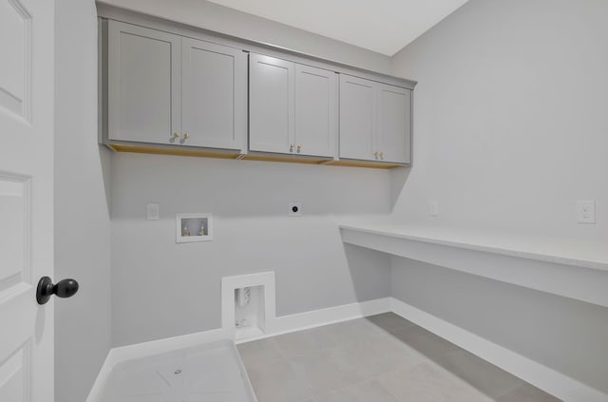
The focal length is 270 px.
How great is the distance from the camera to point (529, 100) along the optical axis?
171 centimetres

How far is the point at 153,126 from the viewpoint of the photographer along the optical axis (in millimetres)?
1668

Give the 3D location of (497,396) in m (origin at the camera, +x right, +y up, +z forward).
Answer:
(1.10, -1.11, 1.54)

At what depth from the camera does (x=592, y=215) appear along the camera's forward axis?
1.44 meters

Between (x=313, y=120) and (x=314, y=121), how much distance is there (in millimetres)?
18

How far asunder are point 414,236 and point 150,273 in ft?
5.98

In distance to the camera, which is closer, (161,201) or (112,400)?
(112,400)

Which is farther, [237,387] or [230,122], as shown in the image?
[230,122]

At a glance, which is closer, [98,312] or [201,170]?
[98,312]

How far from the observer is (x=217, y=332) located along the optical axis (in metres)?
2.08

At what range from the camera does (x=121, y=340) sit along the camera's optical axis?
1.83m

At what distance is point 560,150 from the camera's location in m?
1.57

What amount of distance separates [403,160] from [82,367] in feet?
8.56

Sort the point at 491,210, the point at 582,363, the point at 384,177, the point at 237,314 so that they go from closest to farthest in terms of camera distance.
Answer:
the point at 582,363 < the point at 491,210 < the point at 237,314 < the point at 384,177

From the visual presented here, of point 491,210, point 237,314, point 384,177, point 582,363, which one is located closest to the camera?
point 582,363

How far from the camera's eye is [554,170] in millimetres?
1601

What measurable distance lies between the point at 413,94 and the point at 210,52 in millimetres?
1822

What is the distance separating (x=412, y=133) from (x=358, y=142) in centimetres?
64

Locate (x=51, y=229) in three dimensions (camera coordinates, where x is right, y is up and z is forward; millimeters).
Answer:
(-658, -74, 705)

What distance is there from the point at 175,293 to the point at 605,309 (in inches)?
100

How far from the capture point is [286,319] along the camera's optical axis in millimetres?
2311

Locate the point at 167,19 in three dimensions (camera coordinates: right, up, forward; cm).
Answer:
(-83, 111, 166)

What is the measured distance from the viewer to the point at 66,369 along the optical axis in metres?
1.12
